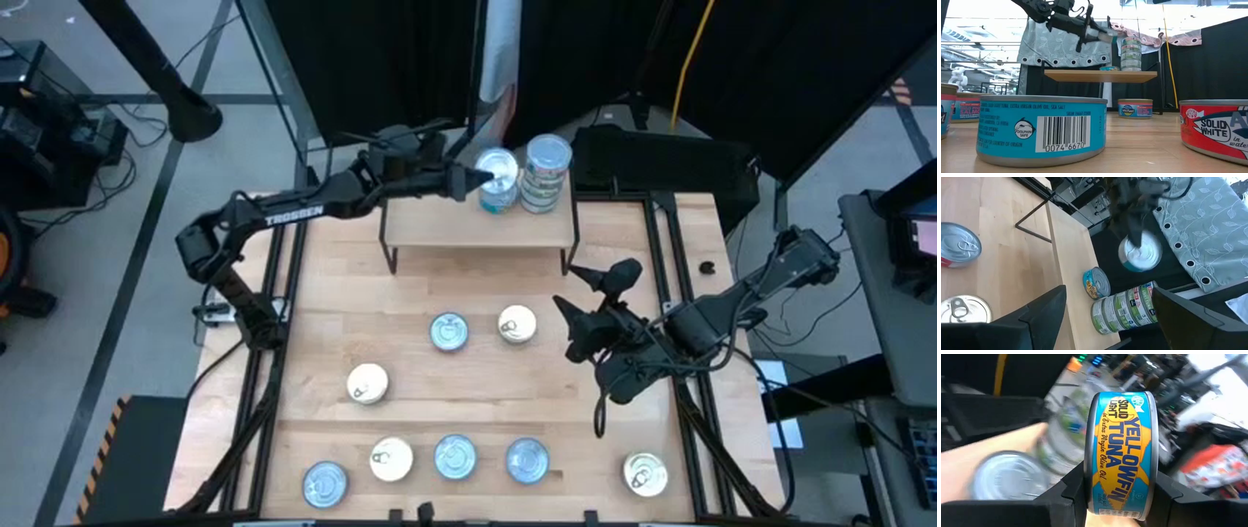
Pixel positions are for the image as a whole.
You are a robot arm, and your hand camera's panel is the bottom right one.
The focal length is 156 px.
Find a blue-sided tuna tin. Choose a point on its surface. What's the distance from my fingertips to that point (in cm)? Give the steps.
Where the fingertips would meet: pixel (1110, 469), depth ≈ 11.0 cm
Blue-sided tuna tin: pixel (1121, 450), depth ≈ 7.1 cm
Forward = object depth − fingertip depth = 7.1 − 11.0 = -3.9 cm
Right of the fingertips ≈ 0.1 cm
Down from the fingertips ≈ -1.5 cm
Distance = √(forward² + right² + down²) = √((-3.9)² + 0.1² + (-1.5)²) = 4.2 cm
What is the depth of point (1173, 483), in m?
0.070
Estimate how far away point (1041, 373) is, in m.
1.280
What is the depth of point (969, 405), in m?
0.520
